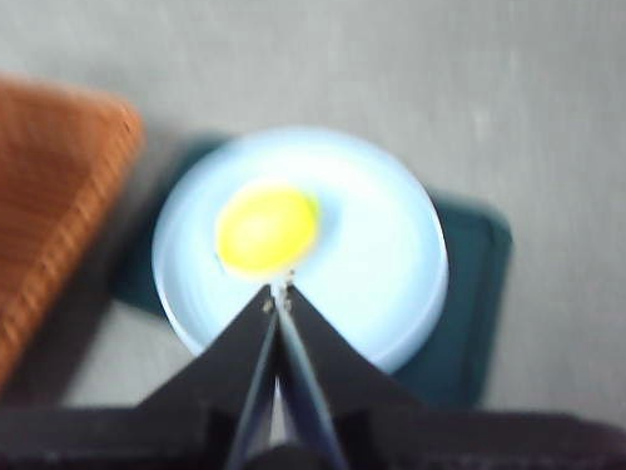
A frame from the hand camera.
<question>For the lemon at (266, 229), is its width over 5.2 centimetres? Return a boolean.</question>
<answer>true</answer>
<question>Tell me the distance between the lemon at (266, 229) and the light blue plate at (374, 273). Answer in centimeters.</question>
<answer>Roughly 8.6 centimetres in a straight line.</answer>
